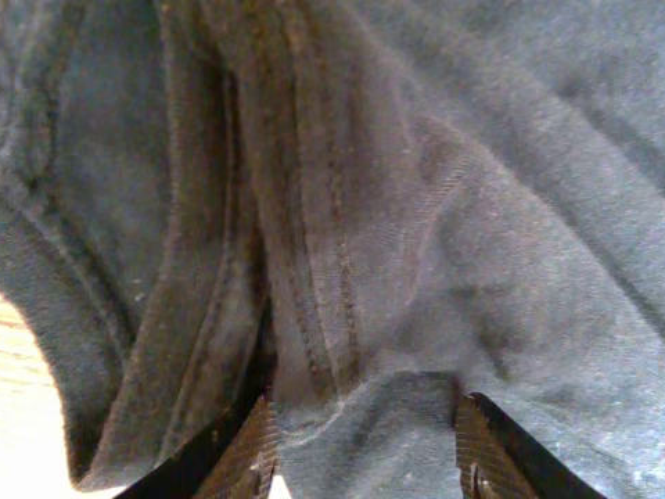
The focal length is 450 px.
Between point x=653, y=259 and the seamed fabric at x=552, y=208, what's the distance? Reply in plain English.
Going straight from point x=653, y=259 to the seamed fabric at x=552, y=208 covers 0.026m.
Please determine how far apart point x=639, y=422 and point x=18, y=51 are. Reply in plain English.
The vector from point x=639, y=422 to point x=18, y=51 has a length of 0.145m.
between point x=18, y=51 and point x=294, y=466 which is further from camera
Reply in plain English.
Given point x=18, y=51 and point x=294, y=466, the farther one from the lens is point x=294, y=466.
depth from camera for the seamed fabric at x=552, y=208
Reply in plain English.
Along the camera's viewing axis, the seamed fabric at x=552, y=208 is 0.089m out.
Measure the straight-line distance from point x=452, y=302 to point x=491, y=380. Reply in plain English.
From point x=452, y=302 to point x=491, y=380 it is 0.021m.
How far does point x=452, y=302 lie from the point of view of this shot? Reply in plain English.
The distance between the lens and point x=452, y=302 is 0.096m.
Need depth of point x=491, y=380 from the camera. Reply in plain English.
The estimated depth of point x=491, y=380 from the camera is 0.099m.
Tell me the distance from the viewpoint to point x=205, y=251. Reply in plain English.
Seen from the camera, point x=205, y=251 lies at a depth of 0.094m.
